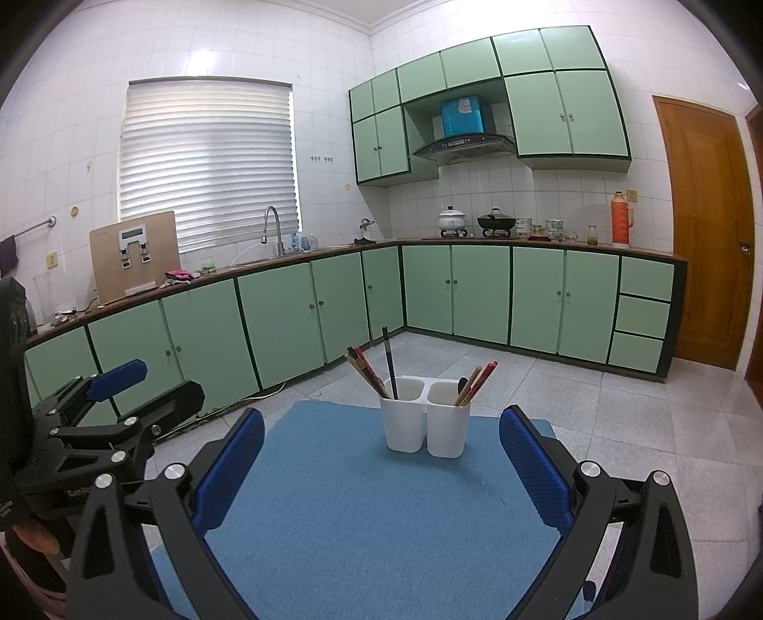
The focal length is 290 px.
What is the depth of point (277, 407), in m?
1.54
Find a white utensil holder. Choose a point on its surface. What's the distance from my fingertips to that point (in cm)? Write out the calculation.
Where the fingertips would meet: at (384, 405), depth ≈ 12.9 cm
White utensil holder: at (422, 412), depth ≈ 44.8 cm
Ahead = object depth - fingertip depth = 44.8 - 12.9 = 31.9 cm
Right of the fingertips ≈ 6.4 cm
Down from the fingertips ≈ 10.3 cm
Distance = sqrt(ahead^2 + right^2 + down^2) = sqrt(31.9^2 + 6.4^2 + 10.3^2) = 34.1 cm
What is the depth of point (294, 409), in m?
0.65
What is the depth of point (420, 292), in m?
2.34
